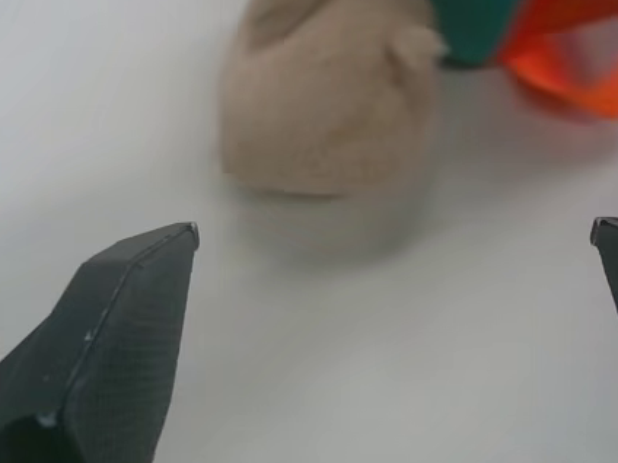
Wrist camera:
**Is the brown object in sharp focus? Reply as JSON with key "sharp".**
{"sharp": false}

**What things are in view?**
Brown soft-looking object, green item, orange-red item, dark gripper fingers, pale surface

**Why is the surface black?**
It isn't; it's whitish grey.

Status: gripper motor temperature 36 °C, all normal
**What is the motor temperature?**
36 °C

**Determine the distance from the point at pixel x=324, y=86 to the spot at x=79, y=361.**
13 centimeters

